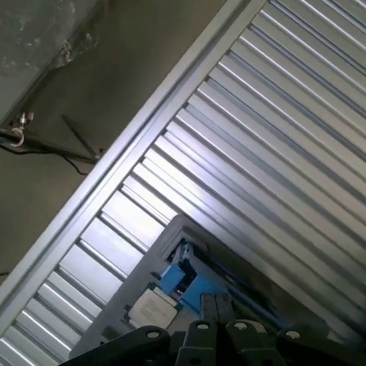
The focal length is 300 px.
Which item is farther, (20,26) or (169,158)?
(20,26)

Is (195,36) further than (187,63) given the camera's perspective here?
Yes

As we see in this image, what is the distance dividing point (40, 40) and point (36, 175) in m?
0.50

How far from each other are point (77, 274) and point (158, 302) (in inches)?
3.97

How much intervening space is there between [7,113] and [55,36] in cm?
32.6

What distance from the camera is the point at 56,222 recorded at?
0.35m

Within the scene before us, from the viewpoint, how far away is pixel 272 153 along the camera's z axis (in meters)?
0.34

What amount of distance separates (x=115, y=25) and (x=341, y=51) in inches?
44.40

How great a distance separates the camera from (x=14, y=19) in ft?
3.40

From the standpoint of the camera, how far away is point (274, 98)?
345 mm

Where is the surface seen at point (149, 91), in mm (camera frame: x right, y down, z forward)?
(-136, -369, 1214)

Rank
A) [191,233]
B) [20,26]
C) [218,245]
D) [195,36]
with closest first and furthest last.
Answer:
[191,233], [218,245], [20,26], [195,36]

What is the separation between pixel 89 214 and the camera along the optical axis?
346mm

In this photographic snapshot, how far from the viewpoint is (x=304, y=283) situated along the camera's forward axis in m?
0.33

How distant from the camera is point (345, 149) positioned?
1.106 feet

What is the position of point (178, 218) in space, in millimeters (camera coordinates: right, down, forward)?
(-5, 40, 336)

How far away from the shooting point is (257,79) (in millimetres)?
348

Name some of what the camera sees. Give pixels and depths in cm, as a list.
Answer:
- disk (171, 284): 17.7 cm
